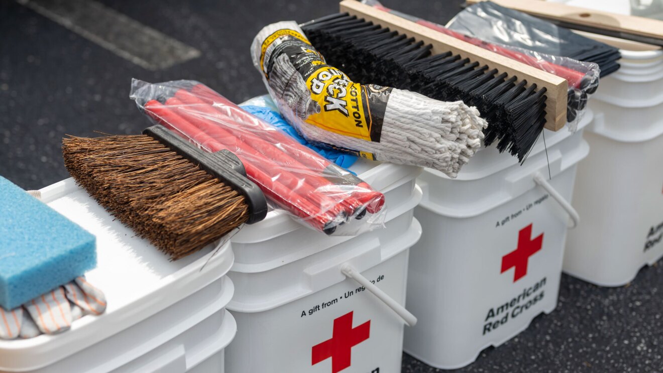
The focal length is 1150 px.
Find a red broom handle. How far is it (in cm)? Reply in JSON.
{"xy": [294, 147], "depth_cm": 145.3}
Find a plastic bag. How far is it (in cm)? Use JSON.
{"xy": [265, 157], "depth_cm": 142.6}
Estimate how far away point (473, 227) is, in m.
1.630
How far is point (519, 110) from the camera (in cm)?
146.8
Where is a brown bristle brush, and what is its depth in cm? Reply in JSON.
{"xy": [166, 186], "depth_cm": 134.1}
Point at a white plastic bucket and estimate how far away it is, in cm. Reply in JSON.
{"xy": [489, 250], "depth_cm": 167.3}
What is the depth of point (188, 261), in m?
1.313
